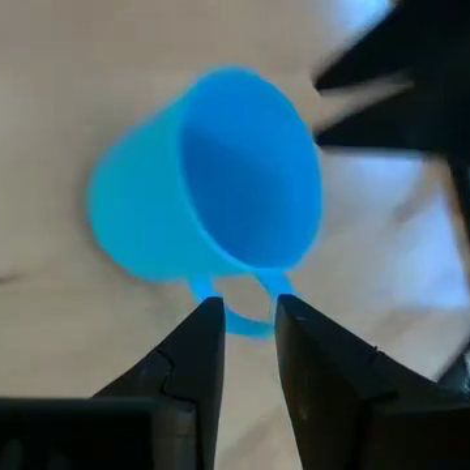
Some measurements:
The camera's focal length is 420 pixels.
Check: the light blue mug at 244,226 lies to the left of the end effector? (yes/no) Answer: No
What's the along-axis gap between the gripper tips and the light blue mug at 244,226? Answer: 10.9 centimetres
